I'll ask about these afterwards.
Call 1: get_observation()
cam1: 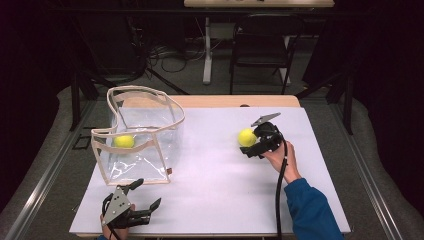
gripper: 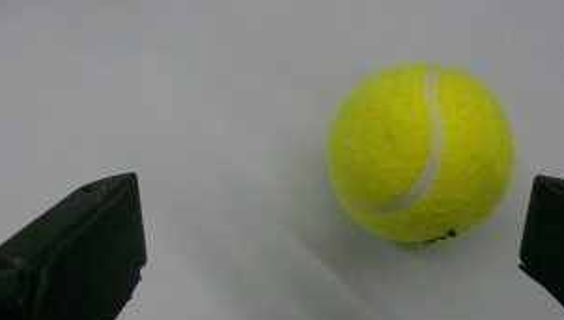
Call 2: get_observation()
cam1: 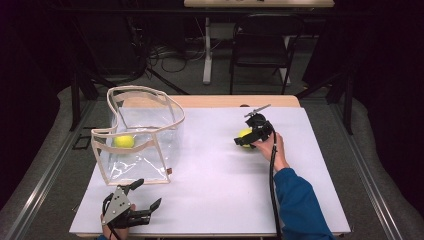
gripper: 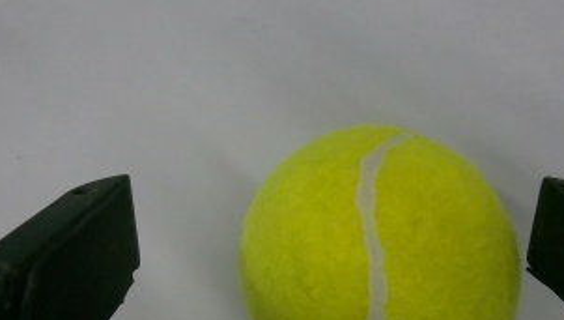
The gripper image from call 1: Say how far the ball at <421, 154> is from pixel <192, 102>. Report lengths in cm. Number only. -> 12.3
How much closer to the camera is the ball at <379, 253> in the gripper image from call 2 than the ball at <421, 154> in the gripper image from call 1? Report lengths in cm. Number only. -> 4.9
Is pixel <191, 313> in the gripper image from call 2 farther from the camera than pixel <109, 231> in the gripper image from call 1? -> yes
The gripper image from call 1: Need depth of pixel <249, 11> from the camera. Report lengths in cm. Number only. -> 22.6
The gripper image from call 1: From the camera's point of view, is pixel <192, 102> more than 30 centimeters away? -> no
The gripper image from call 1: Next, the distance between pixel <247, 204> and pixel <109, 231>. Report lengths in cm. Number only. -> 11.0
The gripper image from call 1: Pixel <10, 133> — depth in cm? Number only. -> 20.2
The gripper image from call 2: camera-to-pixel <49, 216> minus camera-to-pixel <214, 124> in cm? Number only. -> -9.0
